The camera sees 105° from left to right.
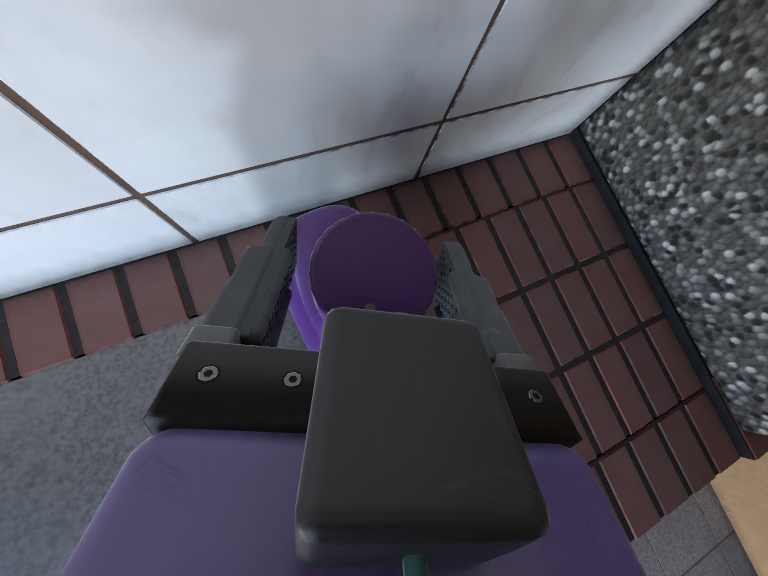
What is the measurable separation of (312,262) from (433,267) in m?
0.053

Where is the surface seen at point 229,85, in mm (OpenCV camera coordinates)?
(-112, -146, 212)

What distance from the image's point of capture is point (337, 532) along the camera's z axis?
0.103 feet

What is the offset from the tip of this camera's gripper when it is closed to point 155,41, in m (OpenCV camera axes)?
(-0.124, -0.124, 0.013)

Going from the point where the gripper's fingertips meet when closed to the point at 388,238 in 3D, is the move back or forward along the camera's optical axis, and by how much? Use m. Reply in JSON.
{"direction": "back", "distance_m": 0.026}

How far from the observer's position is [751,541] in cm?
136.1

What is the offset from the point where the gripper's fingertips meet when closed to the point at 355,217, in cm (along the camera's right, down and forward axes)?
(-0.5, -1.2, -2.7)

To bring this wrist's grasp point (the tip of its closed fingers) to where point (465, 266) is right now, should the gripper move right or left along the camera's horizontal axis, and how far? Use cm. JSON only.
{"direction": "right", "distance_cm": 4.6}

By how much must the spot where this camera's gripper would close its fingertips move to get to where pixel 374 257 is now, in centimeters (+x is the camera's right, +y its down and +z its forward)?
(0.4, 0.6, -2.9)

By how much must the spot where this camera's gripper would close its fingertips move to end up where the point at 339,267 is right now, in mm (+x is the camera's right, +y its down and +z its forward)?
(-11, 11, -33)

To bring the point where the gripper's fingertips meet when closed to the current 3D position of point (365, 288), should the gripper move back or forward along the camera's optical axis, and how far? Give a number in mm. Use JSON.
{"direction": "back", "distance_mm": 33}

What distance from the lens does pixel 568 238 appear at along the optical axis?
50.0cm

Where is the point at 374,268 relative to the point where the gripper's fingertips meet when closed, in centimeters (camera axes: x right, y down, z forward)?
(0.4, 1.1, -3.0)

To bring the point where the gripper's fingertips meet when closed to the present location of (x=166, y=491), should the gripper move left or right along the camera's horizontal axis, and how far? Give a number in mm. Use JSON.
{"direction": "left", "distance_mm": 27}

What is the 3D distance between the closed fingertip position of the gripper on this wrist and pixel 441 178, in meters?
0.373

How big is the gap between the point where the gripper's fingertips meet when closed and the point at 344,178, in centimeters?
27.3

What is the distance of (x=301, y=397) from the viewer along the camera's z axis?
0.208 feet

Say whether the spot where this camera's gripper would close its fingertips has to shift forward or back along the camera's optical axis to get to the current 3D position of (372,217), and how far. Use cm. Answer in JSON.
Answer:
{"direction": "back", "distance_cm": 2.6}

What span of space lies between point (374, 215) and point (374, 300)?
0.039 m

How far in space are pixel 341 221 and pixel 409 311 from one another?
0.049m
